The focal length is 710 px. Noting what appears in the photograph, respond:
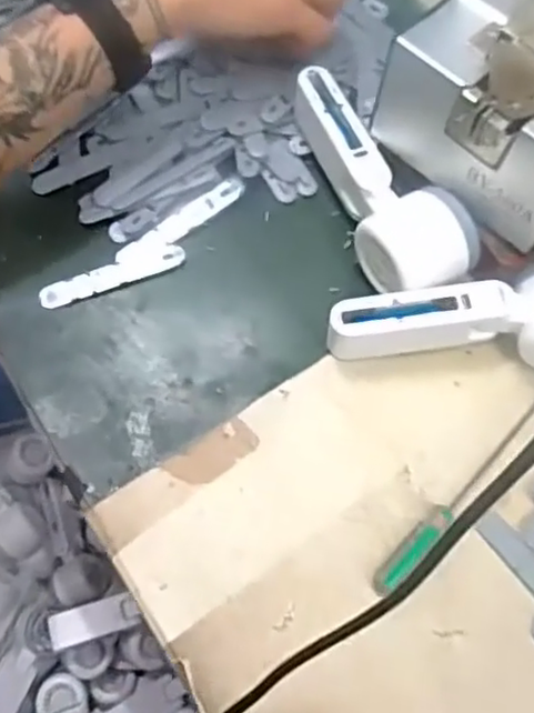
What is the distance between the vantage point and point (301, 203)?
47.0 cm

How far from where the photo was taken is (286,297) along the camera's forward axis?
44.6 cm

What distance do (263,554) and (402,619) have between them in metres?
0.078

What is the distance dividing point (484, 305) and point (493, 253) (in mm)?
38

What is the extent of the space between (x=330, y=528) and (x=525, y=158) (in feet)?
0.716

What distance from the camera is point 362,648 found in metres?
0.376

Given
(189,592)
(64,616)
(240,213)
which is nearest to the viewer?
(189,592)

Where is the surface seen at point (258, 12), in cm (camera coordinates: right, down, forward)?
(-0.5, -20.8, 41.5)

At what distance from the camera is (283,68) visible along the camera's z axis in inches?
19.10

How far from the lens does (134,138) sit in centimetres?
46.2

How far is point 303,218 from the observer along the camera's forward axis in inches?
18.37

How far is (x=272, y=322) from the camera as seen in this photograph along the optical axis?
0.439 metres

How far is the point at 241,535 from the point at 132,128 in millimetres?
273

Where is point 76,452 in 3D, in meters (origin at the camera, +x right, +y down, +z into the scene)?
(-0.110, 0.055, 0.404)

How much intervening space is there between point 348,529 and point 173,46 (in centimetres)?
34.3

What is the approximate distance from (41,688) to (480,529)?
2.012 feet

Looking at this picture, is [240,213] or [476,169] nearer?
[476,169]

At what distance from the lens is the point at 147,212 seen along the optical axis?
0.454 meters

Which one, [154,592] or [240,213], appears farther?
[240,213]

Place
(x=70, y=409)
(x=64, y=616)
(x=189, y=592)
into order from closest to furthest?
(x=189, y=592) < (x=70, y=409) < (x=64, y=616)

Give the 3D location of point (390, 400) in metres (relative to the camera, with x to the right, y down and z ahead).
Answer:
(0.072, 0.025, 0.422)

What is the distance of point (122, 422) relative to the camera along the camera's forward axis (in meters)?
0.416

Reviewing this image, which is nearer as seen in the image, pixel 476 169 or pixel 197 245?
pixel 476 169
